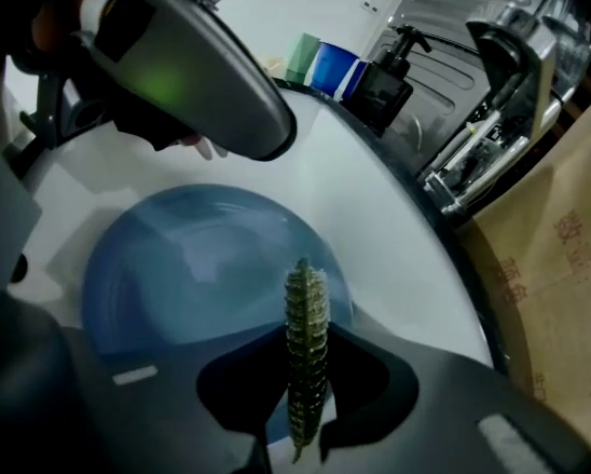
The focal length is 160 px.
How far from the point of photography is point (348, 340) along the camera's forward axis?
71mm

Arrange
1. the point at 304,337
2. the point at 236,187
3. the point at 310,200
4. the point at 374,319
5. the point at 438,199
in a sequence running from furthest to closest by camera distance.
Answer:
1. the point at 310,200
2. the point at 236,187
3. the point at 374,319
4. the point at 438,199
5. the point at 304,337

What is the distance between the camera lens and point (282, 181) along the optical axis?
0.790ft

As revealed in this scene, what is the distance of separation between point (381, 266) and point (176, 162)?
0.840 ft

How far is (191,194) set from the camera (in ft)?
0.54

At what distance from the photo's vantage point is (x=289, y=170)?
0.25 meters

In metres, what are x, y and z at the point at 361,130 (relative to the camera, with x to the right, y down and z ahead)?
(0.069, -0.117, 0.152)

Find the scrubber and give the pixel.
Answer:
(306, 317)

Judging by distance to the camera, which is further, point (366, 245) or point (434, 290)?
point (366, 245)

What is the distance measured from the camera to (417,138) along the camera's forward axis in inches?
14.10

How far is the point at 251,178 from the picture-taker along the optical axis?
21.7 cm

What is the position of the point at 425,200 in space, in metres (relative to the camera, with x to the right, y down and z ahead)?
(0.101, -0.030, 0.104)

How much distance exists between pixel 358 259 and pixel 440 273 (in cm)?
8.7

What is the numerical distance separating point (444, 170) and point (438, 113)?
0.39 metres

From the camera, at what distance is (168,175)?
159 mm

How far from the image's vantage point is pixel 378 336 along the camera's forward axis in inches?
5.68

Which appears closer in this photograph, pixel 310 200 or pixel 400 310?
pixel 400 310

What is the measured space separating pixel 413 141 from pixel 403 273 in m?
0.47
